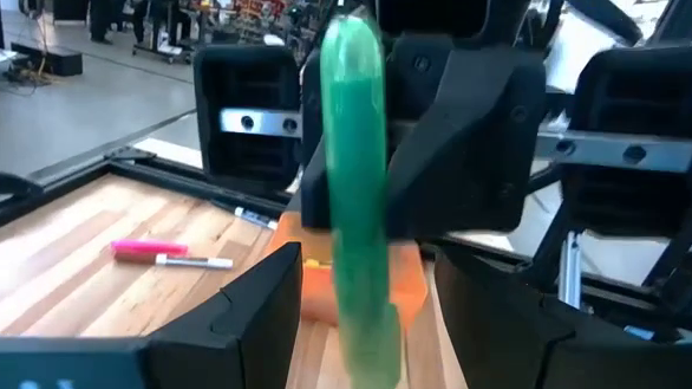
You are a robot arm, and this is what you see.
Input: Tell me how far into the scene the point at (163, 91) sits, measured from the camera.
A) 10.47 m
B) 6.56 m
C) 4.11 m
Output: C
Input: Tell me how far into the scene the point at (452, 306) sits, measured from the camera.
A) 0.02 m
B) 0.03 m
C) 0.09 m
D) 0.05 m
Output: C
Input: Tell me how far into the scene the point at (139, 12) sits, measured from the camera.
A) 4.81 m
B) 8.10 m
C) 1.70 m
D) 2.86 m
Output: A
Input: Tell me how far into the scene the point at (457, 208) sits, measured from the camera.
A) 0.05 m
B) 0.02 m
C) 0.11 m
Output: C
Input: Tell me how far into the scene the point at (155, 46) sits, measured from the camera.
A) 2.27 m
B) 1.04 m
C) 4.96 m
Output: C
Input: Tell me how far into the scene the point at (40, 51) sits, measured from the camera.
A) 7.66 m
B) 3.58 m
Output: B
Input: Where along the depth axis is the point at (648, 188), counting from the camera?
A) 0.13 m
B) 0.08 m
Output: A
